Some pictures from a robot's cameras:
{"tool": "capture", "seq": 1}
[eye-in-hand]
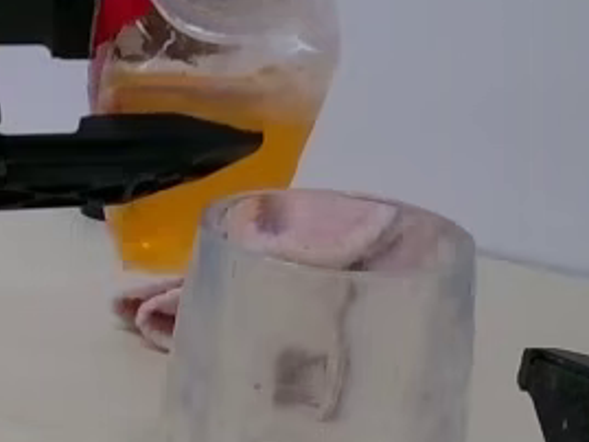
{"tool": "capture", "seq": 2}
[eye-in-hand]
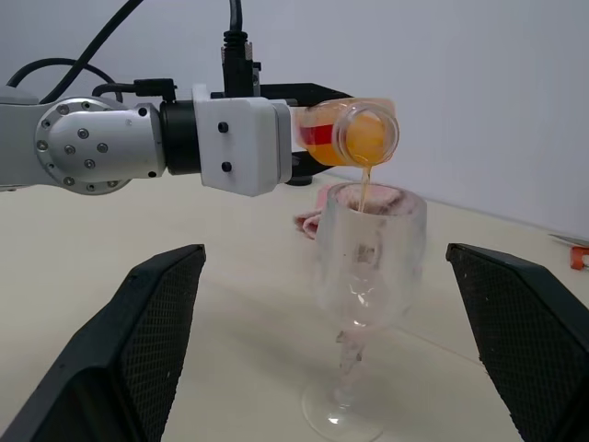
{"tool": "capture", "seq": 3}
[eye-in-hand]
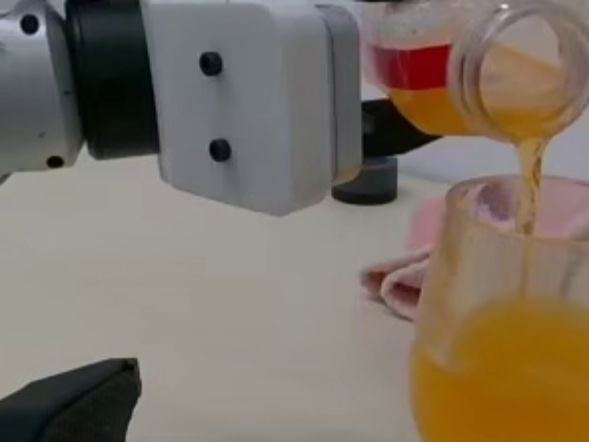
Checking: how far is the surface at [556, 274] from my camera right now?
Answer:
186mm
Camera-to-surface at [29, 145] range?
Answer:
231mm
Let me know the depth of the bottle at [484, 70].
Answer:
190mm
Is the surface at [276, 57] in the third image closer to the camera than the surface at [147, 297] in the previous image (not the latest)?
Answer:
no
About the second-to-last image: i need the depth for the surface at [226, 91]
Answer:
209mm
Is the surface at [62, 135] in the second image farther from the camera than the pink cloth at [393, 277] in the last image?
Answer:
no
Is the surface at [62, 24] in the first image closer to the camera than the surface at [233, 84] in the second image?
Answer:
no
